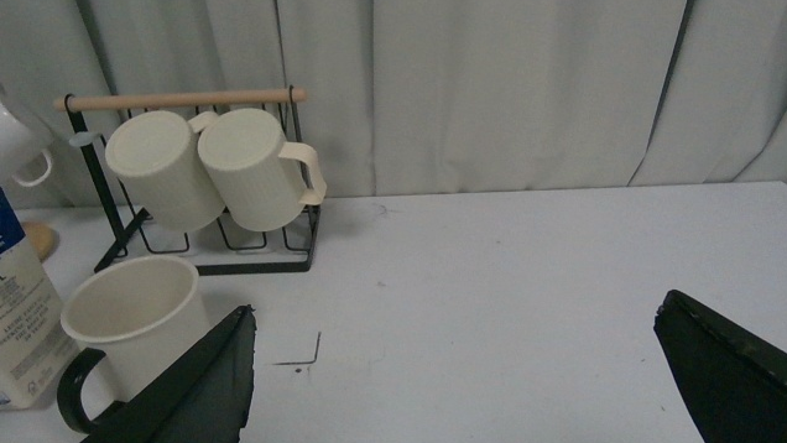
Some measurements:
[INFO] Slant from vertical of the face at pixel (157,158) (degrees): 59 deg
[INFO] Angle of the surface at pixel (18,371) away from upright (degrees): 8 deg
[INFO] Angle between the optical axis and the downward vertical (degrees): 56 deg
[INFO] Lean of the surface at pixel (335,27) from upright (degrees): 7 deg
